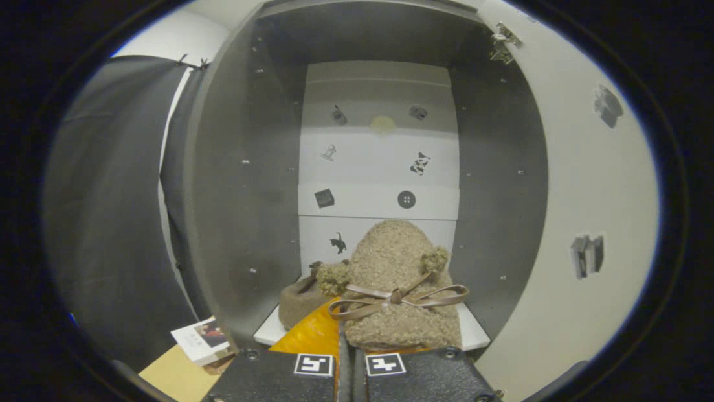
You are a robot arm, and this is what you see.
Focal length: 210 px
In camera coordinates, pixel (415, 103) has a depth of 40.4 centimeters.
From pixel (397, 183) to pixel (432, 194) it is 7.7 centimeters.
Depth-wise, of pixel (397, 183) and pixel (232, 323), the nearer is pixel (232, 323).
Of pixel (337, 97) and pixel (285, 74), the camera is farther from pixel (337, 97).
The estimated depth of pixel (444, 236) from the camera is 41.3 centimeters.
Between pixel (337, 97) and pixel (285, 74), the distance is 14.0 centimeters.
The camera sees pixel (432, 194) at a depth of 40.9 centimeters.
